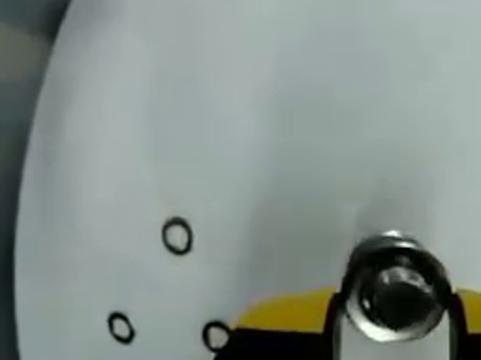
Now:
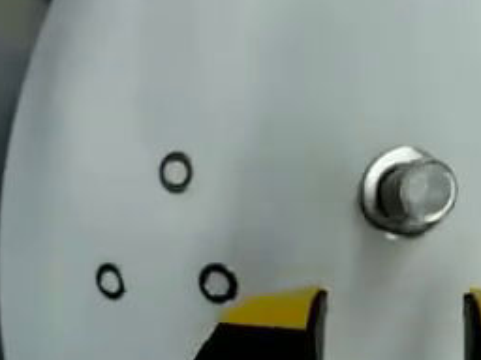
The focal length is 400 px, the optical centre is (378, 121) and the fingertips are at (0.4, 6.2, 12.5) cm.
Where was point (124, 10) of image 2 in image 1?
[125, 56]
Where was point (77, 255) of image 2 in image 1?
[89, 304]
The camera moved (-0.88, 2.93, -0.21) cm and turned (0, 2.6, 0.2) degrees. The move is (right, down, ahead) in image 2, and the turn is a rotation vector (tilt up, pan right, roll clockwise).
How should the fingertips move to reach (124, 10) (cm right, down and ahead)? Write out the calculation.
Match in image 1: (125, 56)
Lens distortion: too large to triangulate
Estimated depth ≈ 18.0 cm
Right of the camera ≈ -13.8 cm
Down from the camera ≈ -6.1 cm
From the fingertips = (right, down, depth) - fingertips = (-13.8, -6.1, 18.0) - (0.4, 6.2, 12.5) = (-14.2, -12.3, 5.5) cm
Between the fingers? no
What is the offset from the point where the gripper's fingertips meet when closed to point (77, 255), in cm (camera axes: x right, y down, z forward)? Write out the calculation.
Match in image 1: (89, 304)
Lens distortion: too large to triangulate
Estimated depth ≈ 15.2 cm
Right of the camera ≈ -15.3 cm
Down from the camera ≈ 6.8 cm
From the fingertips = (right, down, depth) - fingertips = (-15.3, 6.8, 15.2) - (0.4, 6.2, 12.5) = (-15.7, 0.6, 2.7) cm
Between the fingers? no
